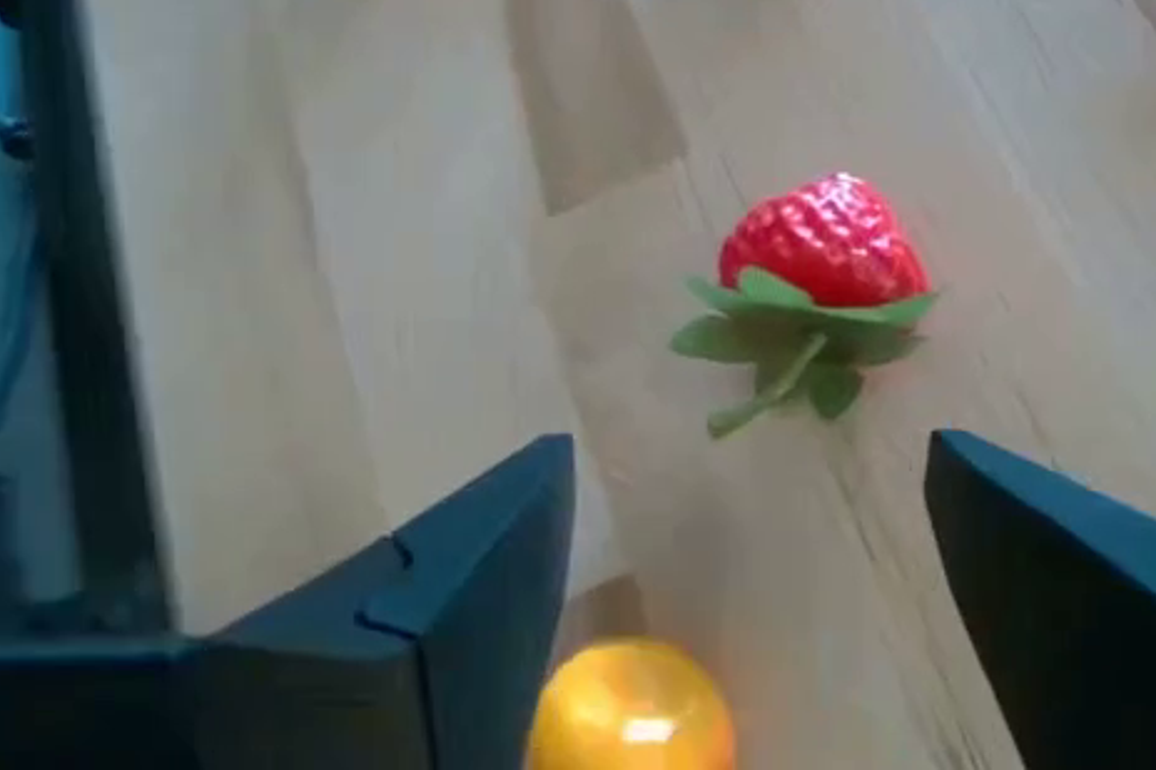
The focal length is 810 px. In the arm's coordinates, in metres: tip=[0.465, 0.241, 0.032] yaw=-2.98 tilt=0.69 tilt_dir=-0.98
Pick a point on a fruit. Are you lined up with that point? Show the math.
Fruit: pixel (631, 711)
Spot straight below the gripper: (806, 472)
Error right in the image ≈ -0.022 m
Error up in the image ≈ -0.035 m
Image right, in the arm's axes = (cos(yaw), sin(yaw)) = (cos(-2.98), sin(-2.98)) = (-0.987, -0.161)
Image up, in the arm's axes = (-sin(yaw), cos(yaw)) = (0.161, -0.987)
Move = error right * image right + error up * image up = -0.022 * (-0.987, -0.161) + (-0.035) * (0.161, -0.987) = (0.016, 0.038) m
New position = tip + move = (0.465, 0.241) + (0.016, 0.038) = (0.481, 0.279) m
Distance to move = sqrt(0.016^2 + 0.038^2) = 0.041 m
Lined up (within 0.02 m)? 0.041 >= 0.02, so no
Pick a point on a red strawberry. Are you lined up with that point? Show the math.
Red strawberry: pixel (823, 267)
Spot straight below the gripper: (806, 472)
Error right in the image ≈ 0.008 m
Error up in the image ≈ 0.028 m
Image right, in the arm's axes = (cos(yaw), sin(yaw)) = (cos(-2.98), sin(-2.98)) = (-0.987, -0.161)
Image up, in the arm's axes = (-sin(yaw), cos(yaw)) = (0.161, -0.987)
Move = error right * image right + error up * image up = 0.008 * (-0.987, -0.161) + 0.028 * (0.161, -0.987) = (-0.003, -0.029) m
New position = tip + move = (0.465, 0.241) + (-0.003, -0.029) = (0.462, 0.212) m
Distance to move = sqrt((-0.003)^2 + (-0.029)^2) = 0.029 m
Lined up (within 0.02 m)? 0.029 >= 0.02, so no
